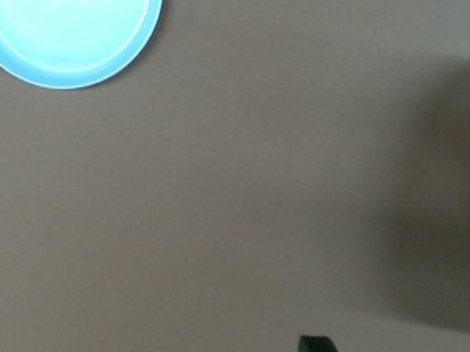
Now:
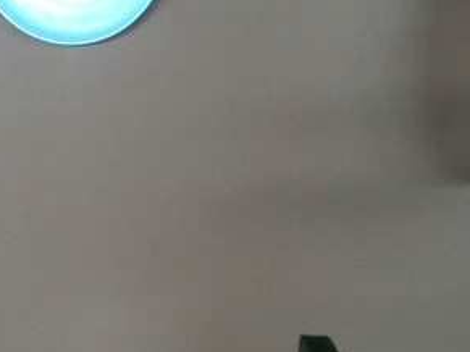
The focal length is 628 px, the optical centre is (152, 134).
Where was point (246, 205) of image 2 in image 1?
[181, 286]
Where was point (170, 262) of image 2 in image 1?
[92, 322]
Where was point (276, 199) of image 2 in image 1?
[214, 288]
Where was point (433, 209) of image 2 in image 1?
[370, 336]
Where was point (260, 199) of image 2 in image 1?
[197, 284]
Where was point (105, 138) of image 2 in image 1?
[55, 185]
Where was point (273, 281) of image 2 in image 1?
out of view
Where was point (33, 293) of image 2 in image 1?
out of view
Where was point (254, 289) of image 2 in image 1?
out of view
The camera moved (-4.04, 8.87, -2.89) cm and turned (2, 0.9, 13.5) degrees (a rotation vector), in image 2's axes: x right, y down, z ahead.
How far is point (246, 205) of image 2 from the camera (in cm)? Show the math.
Same point in image 1: (181, 286)
Lens distortion: small
With the camera's turn undone = (181, 286) rotated by (-2, -0.9, -13.5) degrees = (209, 299)
Parallax in y = 299 - 205 = 94 px
Pixels from centre = 299 - 134 = 165 px
Depth = (focal length × move down - pixels from centre × move ahead) / parallax = (628 × 8.87 - 165 × (-2.89)) / 94 = (5570.36 - (-476.85)) / 94 = 6047.21 / 94 = 64.3 cm
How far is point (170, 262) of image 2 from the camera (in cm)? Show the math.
Same point in image 1: (92, 322)
Lens distortion: small
With the camera's turn undone = (92, 322) rotated by (-2, -0.9, -13.5) degrees = (130, 356)
Parallax in y = 356 - 262 = 94 px
Pixels from centre = 356 - 134 = 222 px
Depth = (focal length × move down - pixels from centre × move ahead) / parallax = (628 × 8.87 - 222 × (-2.89)) / 94 = (5570.36 - (-641.58)) / 94 = 6211.94 / 94 = 66.1 cm
